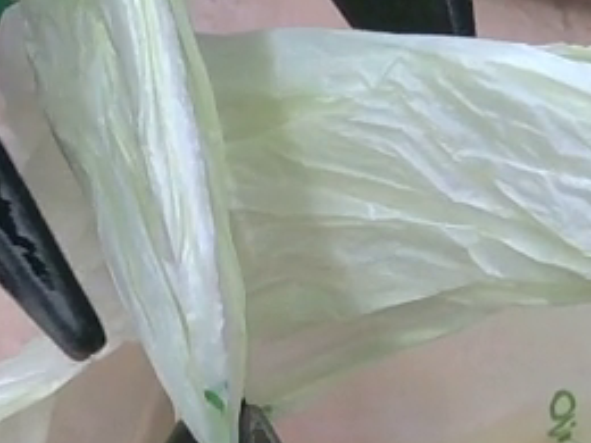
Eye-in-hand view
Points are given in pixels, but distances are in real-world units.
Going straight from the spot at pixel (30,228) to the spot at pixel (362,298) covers 5 cm.
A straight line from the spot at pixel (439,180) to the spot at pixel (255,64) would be 3 cm long.
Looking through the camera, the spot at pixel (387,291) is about 12 cm away.
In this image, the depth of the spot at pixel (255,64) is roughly 12 cm.
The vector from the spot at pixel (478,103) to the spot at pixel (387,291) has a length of 3 cm.
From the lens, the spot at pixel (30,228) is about 12 cm away.
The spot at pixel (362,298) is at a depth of 13 cm.
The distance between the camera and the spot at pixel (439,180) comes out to 11 cm.
